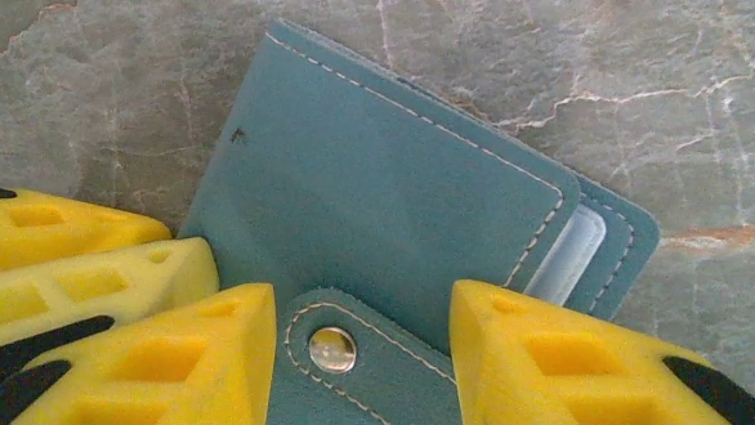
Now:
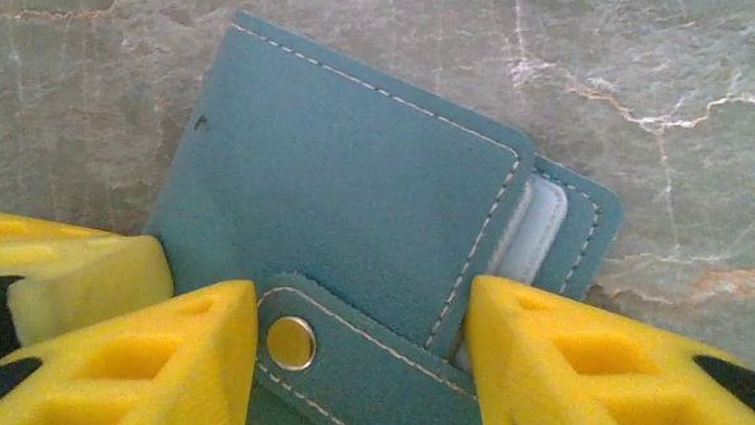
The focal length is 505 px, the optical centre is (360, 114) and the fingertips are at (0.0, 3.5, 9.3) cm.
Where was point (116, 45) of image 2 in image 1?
[21, 86]
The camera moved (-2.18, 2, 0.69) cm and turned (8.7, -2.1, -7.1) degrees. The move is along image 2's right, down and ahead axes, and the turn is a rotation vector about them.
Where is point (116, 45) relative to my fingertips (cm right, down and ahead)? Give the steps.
Match in image 1: (21, 86)
Lens distortion: small
Corrected for the turn = (21, 86) rotated by (-8.7, 2.1, 7.1) degrees = (49, 123)
Parallax in y = 123 - 45 = 78 px
Pixels from centre = 123 - 114 = 9 px
Depth = (focal length * move down - pixels from centre * move ahead) / parallax = (505 * 2 - 9 * 0.69) / 78 = (1010 - 6.21) / 78 = 1003.79 / 78 = 12.9 cm
Right of the camera = (x - centre x) * depth / focal length = (116 - 360) * 12.9 / 505 = -6.2 cm
Down from the camera = (y - centre y) * depth / focal length = (45 - 114) * 12.9 / 505 = -1.8 cm
From the fingertips = (right, down, depth) - fingertips = (-6.2, -1.8, 12.9) - (0.0, 3.5, 9.3) = (-6.2, -5.3, 3.6) cm
Between the fingers? no
